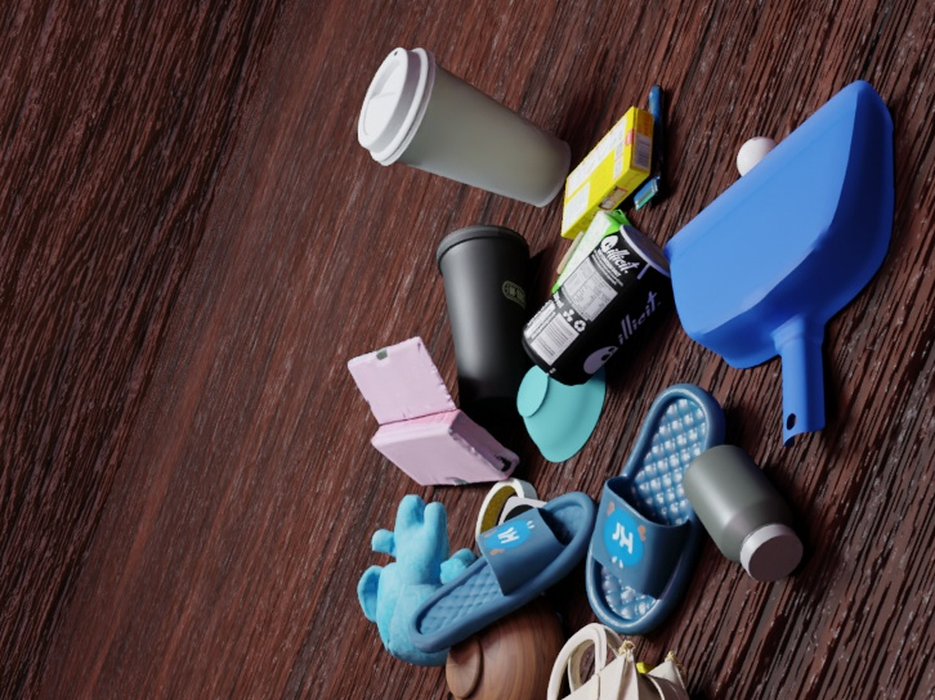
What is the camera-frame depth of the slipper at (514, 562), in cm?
108.0
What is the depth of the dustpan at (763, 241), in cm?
91.7
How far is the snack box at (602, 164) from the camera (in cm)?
121.7
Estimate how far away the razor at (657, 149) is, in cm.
118.1
